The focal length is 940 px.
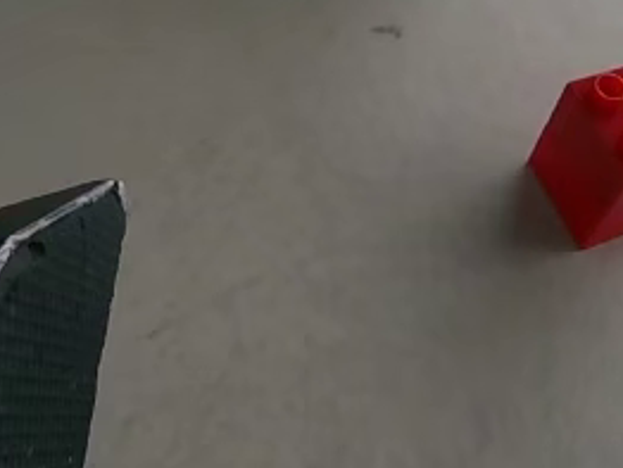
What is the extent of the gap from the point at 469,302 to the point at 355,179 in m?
0.04

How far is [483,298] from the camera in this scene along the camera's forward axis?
233 mm

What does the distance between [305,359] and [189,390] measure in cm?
2.7

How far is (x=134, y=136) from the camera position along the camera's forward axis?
24.9 cm

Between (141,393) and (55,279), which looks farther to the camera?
(141,393)

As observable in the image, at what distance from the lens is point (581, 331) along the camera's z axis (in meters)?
0.23

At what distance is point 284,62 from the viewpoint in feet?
0.87

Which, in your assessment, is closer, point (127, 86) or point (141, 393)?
point (141, 393)

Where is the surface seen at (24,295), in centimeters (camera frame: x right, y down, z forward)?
(-2.3, 0.5, 7.8)

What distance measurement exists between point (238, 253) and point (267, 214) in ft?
0.04

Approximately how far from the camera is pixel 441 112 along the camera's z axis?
260mm

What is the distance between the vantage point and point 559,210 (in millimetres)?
247

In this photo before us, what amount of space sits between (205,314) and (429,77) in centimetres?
9.6

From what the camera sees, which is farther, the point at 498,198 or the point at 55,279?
the point at 498,198

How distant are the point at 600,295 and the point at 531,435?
0.04 m

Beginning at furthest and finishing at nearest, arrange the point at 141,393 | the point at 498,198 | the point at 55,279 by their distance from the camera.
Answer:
the point at 498,198 > the point at 141,393 > the point at 55,279

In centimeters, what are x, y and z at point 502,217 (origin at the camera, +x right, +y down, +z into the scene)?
(5.1, -0.4, 24.5)

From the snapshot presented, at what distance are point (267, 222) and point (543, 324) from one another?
0.07 m

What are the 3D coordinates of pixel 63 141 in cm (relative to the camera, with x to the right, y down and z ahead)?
(-6.4, -2.4, 24.6)

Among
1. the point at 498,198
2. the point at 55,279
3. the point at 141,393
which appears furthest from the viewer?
the point at 498,198

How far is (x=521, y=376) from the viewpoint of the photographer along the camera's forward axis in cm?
22.4

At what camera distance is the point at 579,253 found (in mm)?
242

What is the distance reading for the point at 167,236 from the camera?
0.23 metres
